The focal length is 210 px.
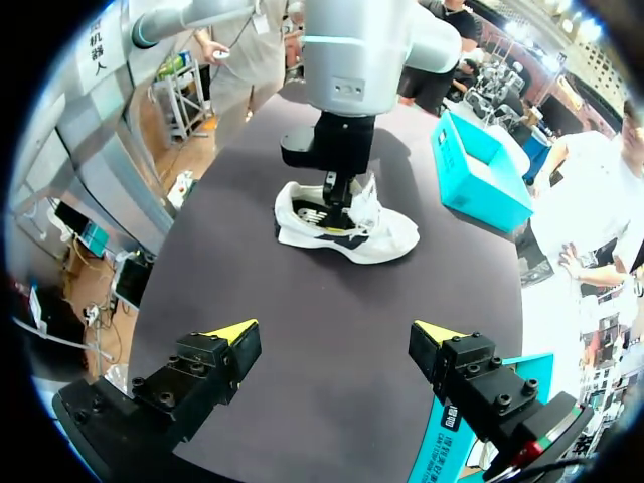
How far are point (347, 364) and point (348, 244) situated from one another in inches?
8.61

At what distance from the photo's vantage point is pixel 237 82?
685mm

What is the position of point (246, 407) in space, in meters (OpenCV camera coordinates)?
(-0.158, 0.280, 0.269)

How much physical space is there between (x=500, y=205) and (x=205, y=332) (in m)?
0.768

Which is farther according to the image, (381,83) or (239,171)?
(239,171)

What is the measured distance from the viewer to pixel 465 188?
1.493 feet

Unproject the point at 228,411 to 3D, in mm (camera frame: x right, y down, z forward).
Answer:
(-191, 292, 257)

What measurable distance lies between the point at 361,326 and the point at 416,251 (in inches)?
8.24

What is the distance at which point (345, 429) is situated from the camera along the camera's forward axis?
277 millimetres

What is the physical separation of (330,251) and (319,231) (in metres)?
0.075

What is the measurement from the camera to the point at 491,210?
48.7 centimetres

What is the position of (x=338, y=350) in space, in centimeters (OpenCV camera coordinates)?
(0.5, 18.2, 34.3)

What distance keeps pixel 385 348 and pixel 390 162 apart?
49.1cm

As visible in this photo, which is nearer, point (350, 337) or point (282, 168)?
point (350, 337)

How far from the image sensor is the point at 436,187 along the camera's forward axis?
0.560 metres

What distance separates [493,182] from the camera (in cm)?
64.0

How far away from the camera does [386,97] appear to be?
153mm

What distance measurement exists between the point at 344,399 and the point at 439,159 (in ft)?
2.291

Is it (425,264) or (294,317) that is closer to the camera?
(294,317)

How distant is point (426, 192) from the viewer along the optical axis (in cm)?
54.1

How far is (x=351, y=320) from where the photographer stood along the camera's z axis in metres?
0.370

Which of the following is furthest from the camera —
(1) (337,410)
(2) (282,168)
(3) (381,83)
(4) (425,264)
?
(2) (282,168)

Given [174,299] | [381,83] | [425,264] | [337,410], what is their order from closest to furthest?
[381,83], [337,410], [174,299], [425,264]
